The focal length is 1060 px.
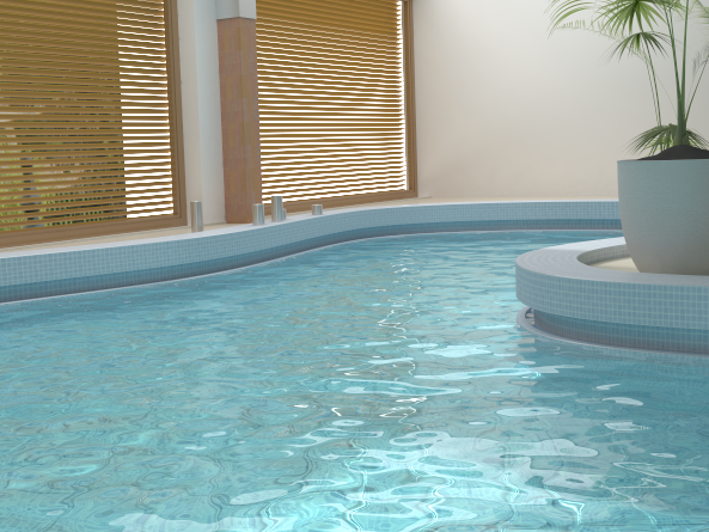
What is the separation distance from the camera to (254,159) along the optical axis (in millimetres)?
11429

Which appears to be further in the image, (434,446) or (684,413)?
(684,413)

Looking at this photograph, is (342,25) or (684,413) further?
(342,25)

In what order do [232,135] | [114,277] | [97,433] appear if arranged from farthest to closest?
1. [232,135]
2. [114,277]
3. [97,433]

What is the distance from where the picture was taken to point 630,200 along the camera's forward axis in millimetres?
5623

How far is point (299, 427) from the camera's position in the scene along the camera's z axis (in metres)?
3.93

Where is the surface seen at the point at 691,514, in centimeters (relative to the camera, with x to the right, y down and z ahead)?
(91, 67, 292)

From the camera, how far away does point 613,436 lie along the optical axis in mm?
3700

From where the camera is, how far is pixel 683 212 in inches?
214

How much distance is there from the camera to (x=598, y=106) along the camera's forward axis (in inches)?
564

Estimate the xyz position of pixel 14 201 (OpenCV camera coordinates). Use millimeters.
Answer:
(-3115, -592, 9592)

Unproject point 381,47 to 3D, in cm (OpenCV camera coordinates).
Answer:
(40, -317, 1533)

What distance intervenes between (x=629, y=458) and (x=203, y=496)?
1.36m

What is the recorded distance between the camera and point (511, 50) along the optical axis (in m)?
14.9

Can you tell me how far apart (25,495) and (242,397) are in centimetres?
134

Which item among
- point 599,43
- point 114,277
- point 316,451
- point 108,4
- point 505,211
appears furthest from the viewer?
point 599,43

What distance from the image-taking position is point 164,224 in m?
11.0

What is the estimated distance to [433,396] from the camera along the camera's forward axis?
436cm

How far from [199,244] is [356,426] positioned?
506cm

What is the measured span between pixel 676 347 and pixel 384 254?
5269mm

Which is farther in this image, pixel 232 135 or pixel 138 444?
pixel 232 135

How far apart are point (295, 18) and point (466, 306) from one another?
24.9 feet

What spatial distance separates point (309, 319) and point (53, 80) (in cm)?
486
